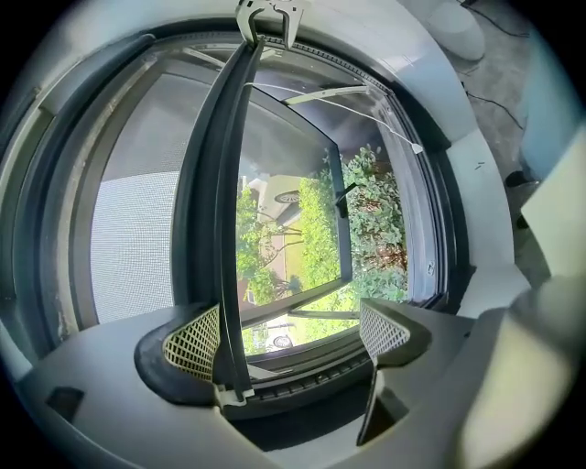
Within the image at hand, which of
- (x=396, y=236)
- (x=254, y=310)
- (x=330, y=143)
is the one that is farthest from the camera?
(x=330, y=143)

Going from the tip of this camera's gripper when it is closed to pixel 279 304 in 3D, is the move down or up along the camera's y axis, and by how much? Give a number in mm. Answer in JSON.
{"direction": "down", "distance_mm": 119}

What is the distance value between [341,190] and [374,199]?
16.0cm

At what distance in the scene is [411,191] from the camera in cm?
32.2

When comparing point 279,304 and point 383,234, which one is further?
point 383,234

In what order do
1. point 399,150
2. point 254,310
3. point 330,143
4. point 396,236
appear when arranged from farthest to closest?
point 330,143 → point 396,236 → point 399,150 → point 254,310

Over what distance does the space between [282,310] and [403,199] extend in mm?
472

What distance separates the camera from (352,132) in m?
0.577

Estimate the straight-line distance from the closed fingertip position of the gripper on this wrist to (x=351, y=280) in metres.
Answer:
0.510

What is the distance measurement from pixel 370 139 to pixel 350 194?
30.2 cm

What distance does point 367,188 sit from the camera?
1.979 ft

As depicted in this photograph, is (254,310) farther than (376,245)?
No

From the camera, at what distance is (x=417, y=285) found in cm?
31.5

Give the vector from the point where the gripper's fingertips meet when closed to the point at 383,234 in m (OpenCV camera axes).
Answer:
(0.375, -0.054, 0.425)

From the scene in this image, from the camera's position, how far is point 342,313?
28.6 centimetres

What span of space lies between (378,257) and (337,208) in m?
0.286

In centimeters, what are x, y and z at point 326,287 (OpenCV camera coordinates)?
(11.3, 18.5, 45.7)

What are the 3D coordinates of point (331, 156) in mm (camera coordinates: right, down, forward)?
(184, -380, 609)

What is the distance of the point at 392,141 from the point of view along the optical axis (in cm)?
35.5

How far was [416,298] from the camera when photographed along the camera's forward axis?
314 millimetres

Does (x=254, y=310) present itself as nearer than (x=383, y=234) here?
Yes

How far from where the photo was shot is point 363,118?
0.516 meters

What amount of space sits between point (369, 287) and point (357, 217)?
342 millimetres

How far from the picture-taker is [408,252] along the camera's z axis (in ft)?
1.139

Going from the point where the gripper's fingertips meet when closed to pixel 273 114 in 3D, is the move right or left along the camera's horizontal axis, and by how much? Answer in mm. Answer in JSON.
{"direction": "left", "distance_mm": 80}

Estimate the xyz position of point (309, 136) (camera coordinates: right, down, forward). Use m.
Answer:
(0.064, -0.415, 0.517)

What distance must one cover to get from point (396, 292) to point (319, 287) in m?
0.335
